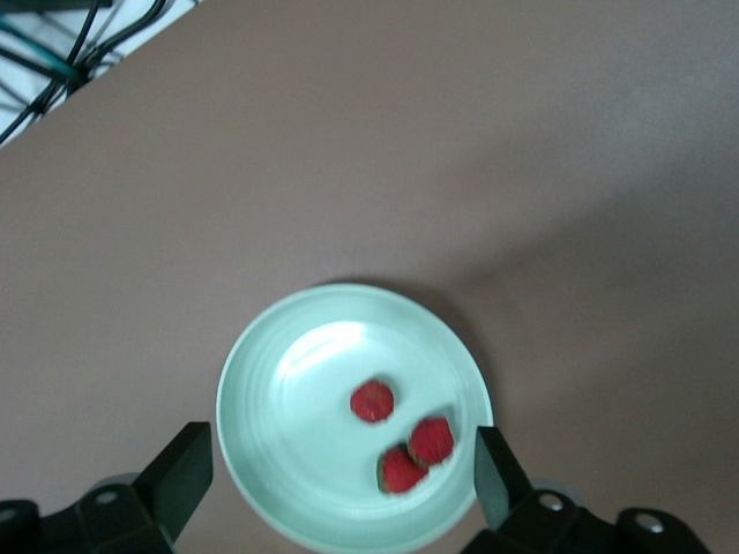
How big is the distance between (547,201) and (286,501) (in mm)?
290

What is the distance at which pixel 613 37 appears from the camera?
0.943ft

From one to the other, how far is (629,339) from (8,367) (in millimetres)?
497

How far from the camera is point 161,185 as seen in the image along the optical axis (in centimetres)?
34.5

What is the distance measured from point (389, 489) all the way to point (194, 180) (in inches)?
10.64

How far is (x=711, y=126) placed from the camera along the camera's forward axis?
28.4cm

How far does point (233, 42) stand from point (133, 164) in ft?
0.399

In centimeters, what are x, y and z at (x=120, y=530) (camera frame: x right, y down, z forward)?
(-5.1, 5.0, 8.9)

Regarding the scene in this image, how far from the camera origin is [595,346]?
30.7cm

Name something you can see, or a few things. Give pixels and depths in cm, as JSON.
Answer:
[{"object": "plate", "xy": [277, 461], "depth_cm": 34.2}]

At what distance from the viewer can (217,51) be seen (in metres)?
0.329

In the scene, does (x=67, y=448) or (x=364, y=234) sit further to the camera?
(x=67, y=448)

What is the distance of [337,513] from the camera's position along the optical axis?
0.338m

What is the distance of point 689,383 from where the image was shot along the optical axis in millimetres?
300

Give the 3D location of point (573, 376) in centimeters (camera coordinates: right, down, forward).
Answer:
(14.0, 6.6, 31.2)

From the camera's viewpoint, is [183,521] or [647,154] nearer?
[183,521]

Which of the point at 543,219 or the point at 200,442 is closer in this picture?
the point at 200,442

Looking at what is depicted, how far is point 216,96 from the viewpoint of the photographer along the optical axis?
1.089 feet
